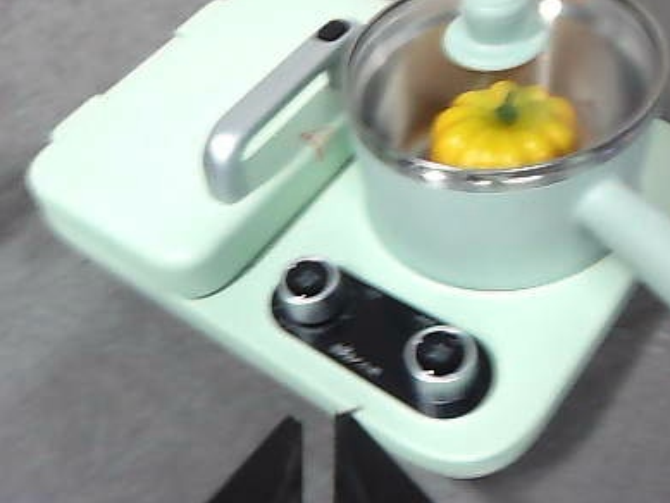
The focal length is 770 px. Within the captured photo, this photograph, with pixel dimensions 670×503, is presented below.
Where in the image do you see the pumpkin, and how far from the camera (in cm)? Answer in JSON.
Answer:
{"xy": [503, 126], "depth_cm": 41.6}

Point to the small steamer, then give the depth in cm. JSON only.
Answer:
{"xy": [508, 214], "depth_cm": 36.8}

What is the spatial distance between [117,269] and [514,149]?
24.7 cm

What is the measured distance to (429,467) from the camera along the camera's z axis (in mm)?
375

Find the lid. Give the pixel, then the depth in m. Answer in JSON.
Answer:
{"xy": [508, 37], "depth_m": 0.376}

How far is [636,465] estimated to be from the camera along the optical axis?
1.315 feet

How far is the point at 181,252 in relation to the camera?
0.43 m

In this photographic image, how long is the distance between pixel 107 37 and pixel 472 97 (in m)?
0.42

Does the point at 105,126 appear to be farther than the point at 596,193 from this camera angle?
Yes

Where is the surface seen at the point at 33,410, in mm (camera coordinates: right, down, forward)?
(-188, 99, 480)

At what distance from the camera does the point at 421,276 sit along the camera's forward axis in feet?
1.41

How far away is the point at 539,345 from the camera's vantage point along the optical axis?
391 millimetres

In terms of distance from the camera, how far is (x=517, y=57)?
376 millimetres

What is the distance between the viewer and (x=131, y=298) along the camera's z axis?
523 millimetres

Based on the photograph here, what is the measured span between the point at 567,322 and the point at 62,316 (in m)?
0.33

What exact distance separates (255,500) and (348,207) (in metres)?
0.38

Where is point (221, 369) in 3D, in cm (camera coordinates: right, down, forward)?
(-7.0, 7.3, 47.7)

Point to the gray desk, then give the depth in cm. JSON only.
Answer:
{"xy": [11, 242], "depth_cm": 57.6}

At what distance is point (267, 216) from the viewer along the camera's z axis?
0.45 meters

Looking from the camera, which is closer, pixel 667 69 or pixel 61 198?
pixel 667 69

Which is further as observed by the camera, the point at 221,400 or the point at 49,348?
the point at 49,348
